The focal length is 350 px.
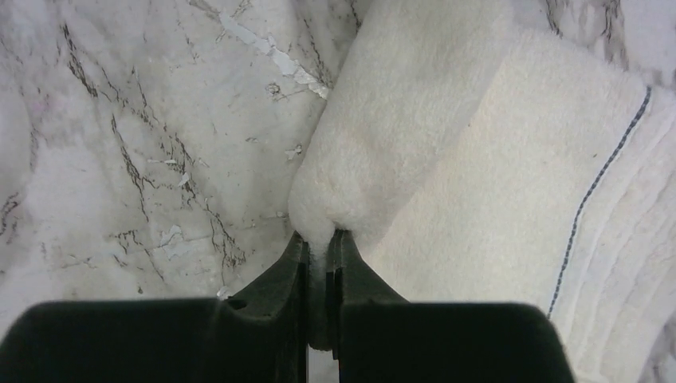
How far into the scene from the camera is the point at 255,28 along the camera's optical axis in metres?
0.155

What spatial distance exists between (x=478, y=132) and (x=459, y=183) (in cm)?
2.6

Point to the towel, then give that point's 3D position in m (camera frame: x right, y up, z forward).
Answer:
(478, 159), at (0.066, 0.016, 0.165)

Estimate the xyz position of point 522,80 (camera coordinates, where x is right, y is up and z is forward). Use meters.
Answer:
(0.086, 0.054, 0.162)

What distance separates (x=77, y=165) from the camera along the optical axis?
0.149 m

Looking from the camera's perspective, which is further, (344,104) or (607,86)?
(607,86)

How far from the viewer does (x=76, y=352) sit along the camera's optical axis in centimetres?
3.1

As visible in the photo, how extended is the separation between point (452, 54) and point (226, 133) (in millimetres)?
102

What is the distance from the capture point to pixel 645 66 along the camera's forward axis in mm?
190

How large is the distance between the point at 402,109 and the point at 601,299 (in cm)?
16.0

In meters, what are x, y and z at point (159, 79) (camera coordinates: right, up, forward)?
(-0.079, 0.050, 0.151)

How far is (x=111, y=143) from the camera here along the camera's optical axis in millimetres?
150

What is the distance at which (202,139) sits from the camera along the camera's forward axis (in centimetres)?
15.6

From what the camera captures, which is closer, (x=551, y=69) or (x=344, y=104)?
(x=344, y=104)

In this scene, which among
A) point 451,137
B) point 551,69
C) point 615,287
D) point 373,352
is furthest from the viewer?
point 615,287

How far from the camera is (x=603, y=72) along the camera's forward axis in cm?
16.5

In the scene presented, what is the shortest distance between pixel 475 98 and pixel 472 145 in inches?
1.30

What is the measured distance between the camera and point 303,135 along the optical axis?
163mm
